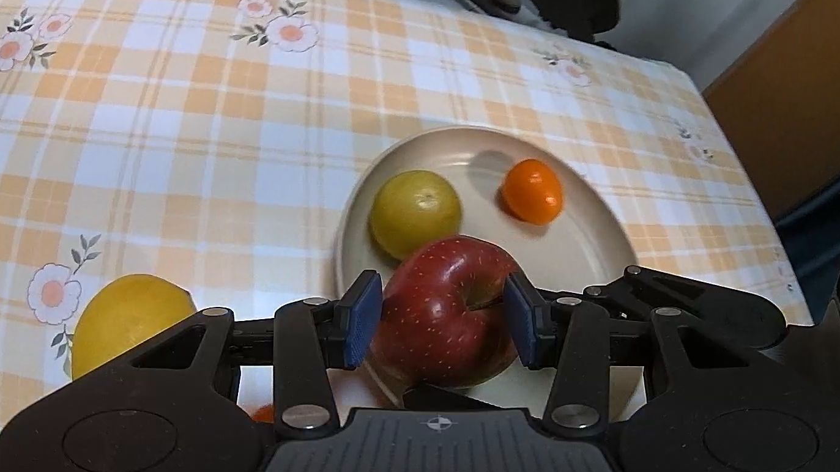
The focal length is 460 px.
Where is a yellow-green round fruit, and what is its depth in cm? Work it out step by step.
Pixel: (415, 212)
Edges: (369, 233), (454, 190)
Apparent size = √((454 - 369)² + (233 - 190)²) = 95 px
Actual size ≈ 4.8 cm
Depth = focal length · actual size / apparent size = 460 · 4.8 / 95 = 23.2 cm
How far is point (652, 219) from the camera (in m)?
0.356
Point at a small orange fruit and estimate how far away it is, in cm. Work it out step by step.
Pixel: (532, 189)
Edges: (505, 175), (562, 210)
Apparent size = √((562 - 505)² + (210 - 175)²) = 67 px
Actual size ≈ 4.2 cm
Depth = focal length · actual size / apparent size = 460 · 4.2 / 67 = 28.8 cm
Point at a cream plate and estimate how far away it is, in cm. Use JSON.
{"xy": [590, 230], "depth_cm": 29.8}
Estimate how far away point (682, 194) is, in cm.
39.7
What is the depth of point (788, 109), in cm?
67.0
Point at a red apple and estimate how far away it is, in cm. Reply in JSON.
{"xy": [449, 310], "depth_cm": 14.2}
